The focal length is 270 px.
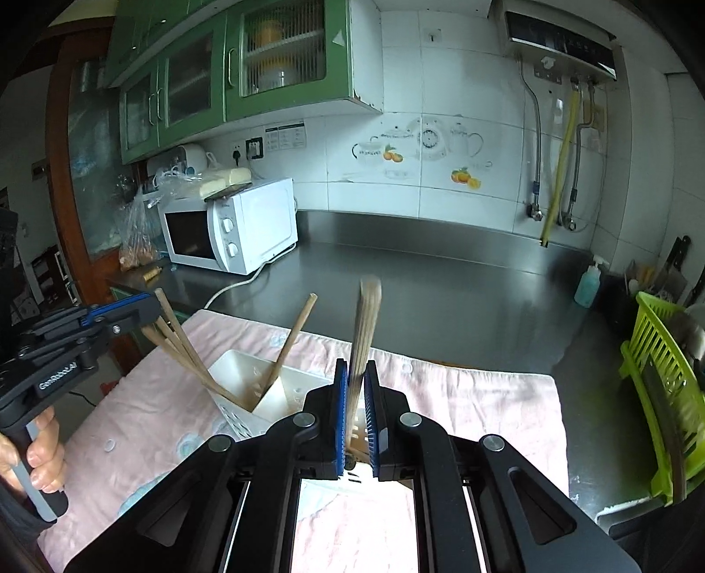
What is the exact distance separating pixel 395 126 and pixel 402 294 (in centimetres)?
55.2

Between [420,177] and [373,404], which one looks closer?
[373,404]

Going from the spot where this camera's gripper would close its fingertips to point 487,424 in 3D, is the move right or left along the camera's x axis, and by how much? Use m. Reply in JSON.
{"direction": "right", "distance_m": 0.201}

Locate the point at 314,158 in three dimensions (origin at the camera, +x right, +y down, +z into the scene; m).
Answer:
(-0.134, -0.512, 0.886)

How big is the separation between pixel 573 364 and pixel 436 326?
0.341 meters

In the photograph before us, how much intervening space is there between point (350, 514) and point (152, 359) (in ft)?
1.608

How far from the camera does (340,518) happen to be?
24.0cm

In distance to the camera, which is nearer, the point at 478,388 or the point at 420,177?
the point at 478,388

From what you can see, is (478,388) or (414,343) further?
(414,343)

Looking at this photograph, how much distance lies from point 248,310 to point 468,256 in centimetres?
71.8

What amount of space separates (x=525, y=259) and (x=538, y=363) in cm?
49.0

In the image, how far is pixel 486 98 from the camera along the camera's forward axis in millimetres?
588

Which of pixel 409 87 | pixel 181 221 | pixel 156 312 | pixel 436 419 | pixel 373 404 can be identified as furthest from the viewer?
pixel 181 221

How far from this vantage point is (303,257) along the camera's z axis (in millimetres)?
908

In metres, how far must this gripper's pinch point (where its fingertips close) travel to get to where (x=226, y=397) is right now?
0.188

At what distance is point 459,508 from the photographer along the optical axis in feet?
0.134

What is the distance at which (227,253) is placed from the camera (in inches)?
29.49

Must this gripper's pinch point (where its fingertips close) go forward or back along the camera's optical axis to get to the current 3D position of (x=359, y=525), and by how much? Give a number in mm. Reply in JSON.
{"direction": "forward", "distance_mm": 103}

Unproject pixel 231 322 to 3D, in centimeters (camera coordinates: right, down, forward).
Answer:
(-27.3, 5.1, 57.2)

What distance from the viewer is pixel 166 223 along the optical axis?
31.71 inches

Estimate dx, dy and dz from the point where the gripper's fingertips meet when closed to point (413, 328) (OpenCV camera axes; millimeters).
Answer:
(131, 25, 438)

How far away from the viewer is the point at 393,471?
62 millimetres

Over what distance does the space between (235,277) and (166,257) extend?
19.45 inches

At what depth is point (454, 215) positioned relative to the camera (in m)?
0.838

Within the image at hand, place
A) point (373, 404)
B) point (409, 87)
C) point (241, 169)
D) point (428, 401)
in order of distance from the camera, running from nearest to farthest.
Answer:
point (373, 404), point (428, 401), point (409, 87), point (241, 169)

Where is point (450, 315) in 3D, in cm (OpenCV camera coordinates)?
(23.1, 3.6, 60.4)

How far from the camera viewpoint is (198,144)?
88.6cm
